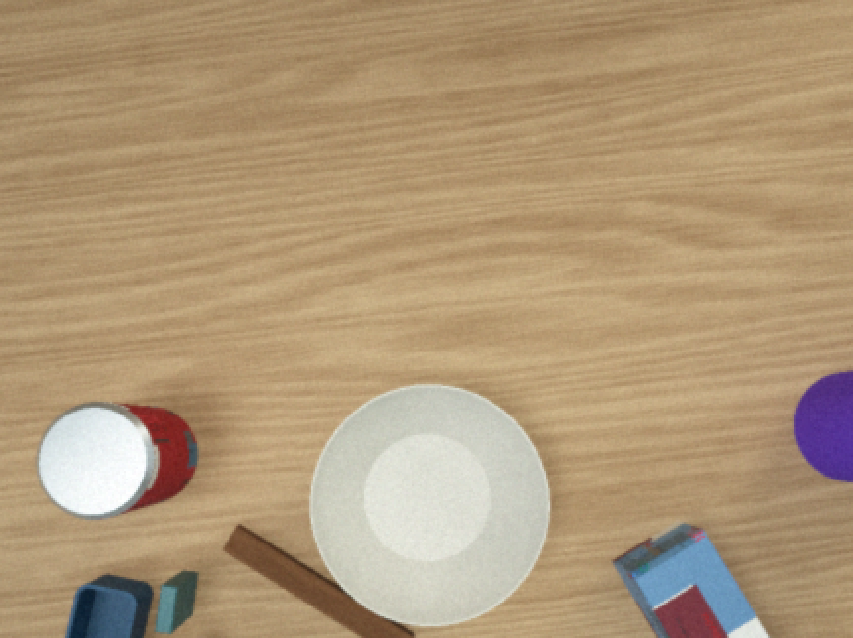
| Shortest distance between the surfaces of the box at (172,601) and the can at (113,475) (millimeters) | 54 mm |
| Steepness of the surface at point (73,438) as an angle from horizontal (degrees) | 0 degrees |
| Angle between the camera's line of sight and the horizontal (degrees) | 81 degrees |
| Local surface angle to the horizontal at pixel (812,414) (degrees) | 90 degrees |
